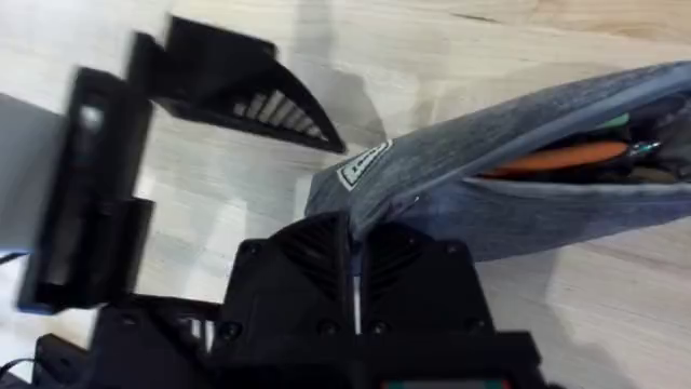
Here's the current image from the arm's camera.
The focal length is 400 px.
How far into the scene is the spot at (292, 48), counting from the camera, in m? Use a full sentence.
Looking through the camera, the spot at (292, 48) is about 0.32 meters away.
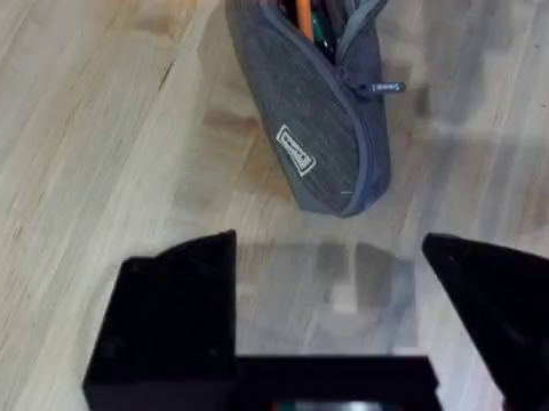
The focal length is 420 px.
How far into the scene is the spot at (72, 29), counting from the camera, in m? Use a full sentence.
Looking through the camera, the spot at (72, 29) is about 0.35 meters away.
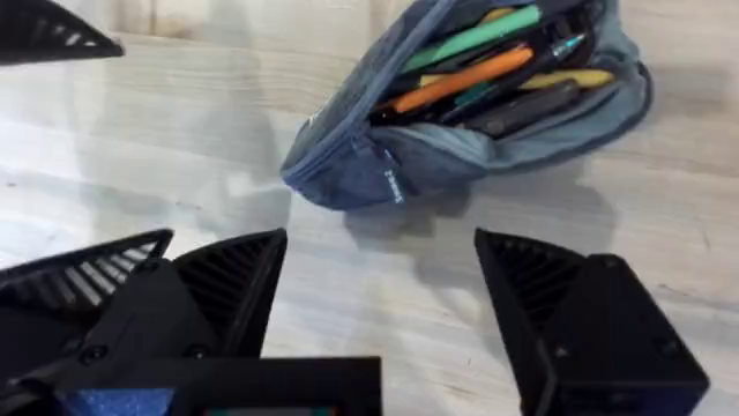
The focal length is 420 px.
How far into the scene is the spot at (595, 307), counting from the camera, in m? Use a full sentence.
Looking through the camera, the spot at (595, 307) is about 0.12 meters away.
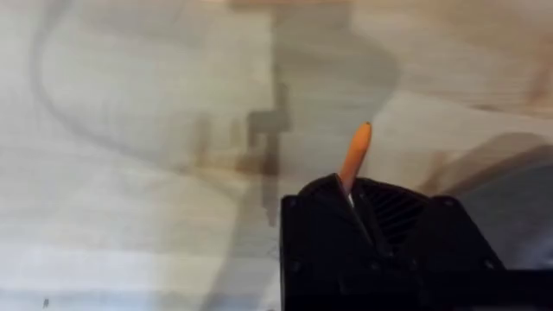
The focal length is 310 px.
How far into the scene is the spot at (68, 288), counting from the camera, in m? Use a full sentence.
Looking through the camera, the spot at (68, 288) is about 0.30 meters away.
